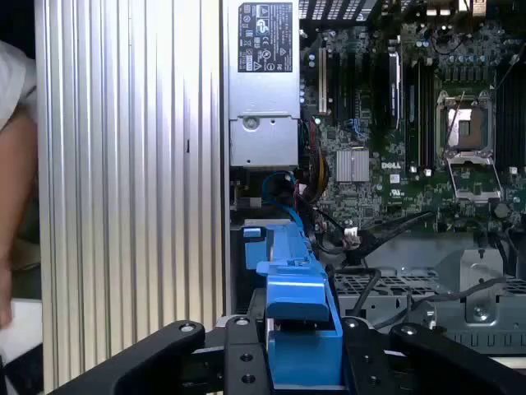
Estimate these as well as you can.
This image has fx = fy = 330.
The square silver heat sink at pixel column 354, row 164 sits 434 mm from the camera.
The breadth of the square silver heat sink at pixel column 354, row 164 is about 43 mm.
